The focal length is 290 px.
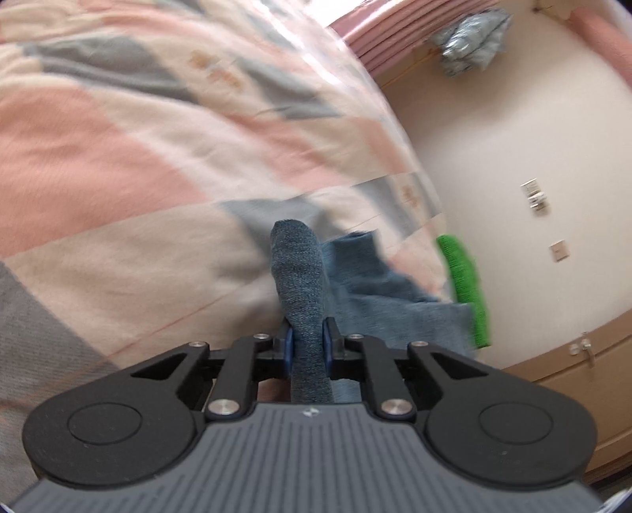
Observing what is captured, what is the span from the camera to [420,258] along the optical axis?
51.9cm

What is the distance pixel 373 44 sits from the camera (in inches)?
59.41

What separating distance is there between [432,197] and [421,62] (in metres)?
1.617

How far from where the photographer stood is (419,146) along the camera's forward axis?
1908 mm

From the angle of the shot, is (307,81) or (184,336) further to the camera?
(307,81)

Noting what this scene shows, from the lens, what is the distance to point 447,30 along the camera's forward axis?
53.63 inches

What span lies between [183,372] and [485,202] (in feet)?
6.285

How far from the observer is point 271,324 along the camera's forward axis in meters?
0.186

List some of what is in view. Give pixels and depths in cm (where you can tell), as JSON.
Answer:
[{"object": "blue-grey knitted garment", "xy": [356, 291], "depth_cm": 27.9}, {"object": "patchwork bedspread", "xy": [119, 150], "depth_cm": 15.7}, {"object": "crumpled pale-blue cloth", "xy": [401, 319], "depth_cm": 30.2}, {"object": "green cloth", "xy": [469, 288], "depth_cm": 62.4}, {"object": "wooden cabinet", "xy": [573, 367]}]

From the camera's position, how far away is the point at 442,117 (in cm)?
179.7

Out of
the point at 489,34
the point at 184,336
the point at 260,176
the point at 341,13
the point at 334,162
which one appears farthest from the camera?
the point at 341,13

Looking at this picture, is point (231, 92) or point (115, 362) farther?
point (231, 92)

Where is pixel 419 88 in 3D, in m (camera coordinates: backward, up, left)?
(-1.923, 1.304, -0.860)

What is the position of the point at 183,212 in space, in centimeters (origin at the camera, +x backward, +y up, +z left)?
(-17.6, 2.8, 8.0)

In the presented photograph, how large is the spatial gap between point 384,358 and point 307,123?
1.258 ft

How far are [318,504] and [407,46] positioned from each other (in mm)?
2151

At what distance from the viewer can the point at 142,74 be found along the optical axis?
0.660ft

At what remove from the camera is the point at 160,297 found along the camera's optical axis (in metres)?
0.143
